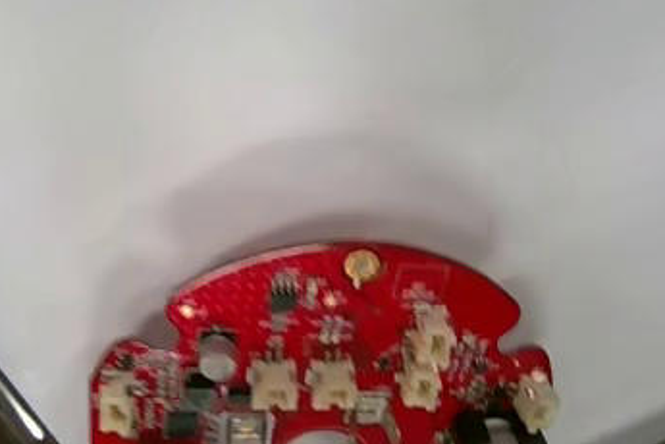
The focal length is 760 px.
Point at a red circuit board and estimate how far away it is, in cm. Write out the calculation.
Pixel: (363, 331)
Edge pixels: (91, 418), (510, 393)
Span in the image = √((510 − 91)² + (418 − 393)²) = 420 px
Physical span ≈ 8.3 cm
Depth = focal length × physical span ÷ span in the image = 760 × 8.3 ÷ 420 = 15.0 cm
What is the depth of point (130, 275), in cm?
14.2
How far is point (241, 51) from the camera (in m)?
0.13
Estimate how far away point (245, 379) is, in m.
0.14
